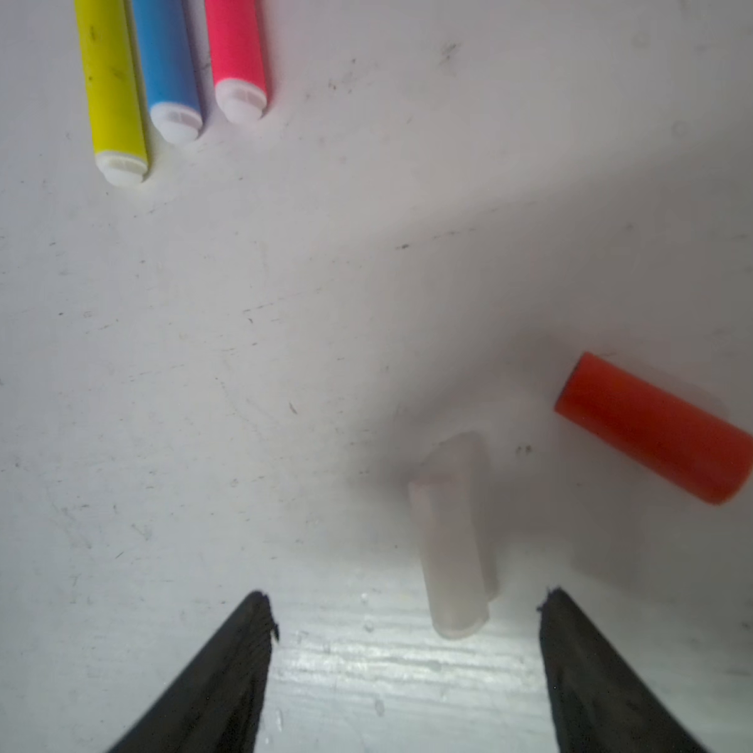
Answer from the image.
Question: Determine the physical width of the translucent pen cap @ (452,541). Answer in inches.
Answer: Roughly 0.8 in.

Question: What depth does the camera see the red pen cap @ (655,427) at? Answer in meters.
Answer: Somewhere near 0.091 m.

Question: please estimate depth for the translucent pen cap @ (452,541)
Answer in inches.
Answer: I'd estimate 4.7 in.

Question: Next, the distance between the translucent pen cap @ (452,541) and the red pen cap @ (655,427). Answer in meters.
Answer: Roughly 0.059 m in a straight line.

